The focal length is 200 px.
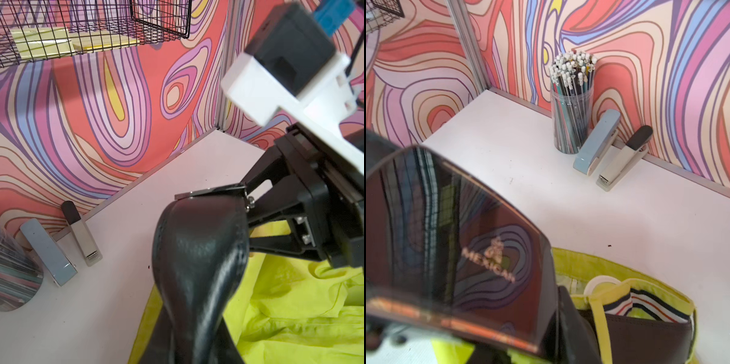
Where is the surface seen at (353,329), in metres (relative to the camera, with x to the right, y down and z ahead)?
(0.235, 0.189, 0.273)

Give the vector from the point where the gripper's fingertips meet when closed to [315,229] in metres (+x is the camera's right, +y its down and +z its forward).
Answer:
(0.085, -0.020, 0.035)

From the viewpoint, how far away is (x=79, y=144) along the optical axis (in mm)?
481

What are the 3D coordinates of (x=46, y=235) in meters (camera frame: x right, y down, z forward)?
(-0.278, 0.102, 0.428)

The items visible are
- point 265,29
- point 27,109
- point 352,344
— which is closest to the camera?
point 265,29

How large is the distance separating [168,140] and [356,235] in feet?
2.091

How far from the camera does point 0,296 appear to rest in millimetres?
350

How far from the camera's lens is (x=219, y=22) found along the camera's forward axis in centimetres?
63.8

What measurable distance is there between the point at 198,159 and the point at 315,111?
616 mm

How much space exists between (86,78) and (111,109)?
0.277ft

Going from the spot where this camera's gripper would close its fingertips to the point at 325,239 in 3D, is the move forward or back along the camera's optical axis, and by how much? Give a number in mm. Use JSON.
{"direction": "forward", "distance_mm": 40}

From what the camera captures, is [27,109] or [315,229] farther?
[27,109]

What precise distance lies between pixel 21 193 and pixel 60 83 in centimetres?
22.1

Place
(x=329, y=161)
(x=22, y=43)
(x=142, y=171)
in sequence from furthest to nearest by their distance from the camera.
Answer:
1. (x=142, y=171)
2. (x=22, y=43)
3. (x=329, y=161)

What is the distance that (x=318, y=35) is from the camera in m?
0.084

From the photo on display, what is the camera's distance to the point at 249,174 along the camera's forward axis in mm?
171

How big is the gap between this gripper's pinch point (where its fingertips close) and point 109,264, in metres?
0.408

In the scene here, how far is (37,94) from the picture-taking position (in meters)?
0.381

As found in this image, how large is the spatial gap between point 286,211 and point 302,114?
0.194ft

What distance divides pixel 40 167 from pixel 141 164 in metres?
0.279

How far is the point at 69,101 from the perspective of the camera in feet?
1.407

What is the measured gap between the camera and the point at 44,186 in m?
0.455

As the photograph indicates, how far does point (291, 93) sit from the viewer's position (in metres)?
0.098

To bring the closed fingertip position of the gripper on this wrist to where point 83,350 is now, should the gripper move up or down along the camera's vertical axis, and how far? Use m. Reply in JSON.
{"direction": "down", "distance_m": 0.213}

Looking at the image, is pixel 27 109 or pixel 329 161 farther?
pixel 27 109

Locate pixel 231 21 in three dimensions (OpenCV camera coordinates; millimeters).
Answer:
(164, -503, 667)

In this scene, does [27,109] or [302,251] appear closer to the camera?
[302,251]
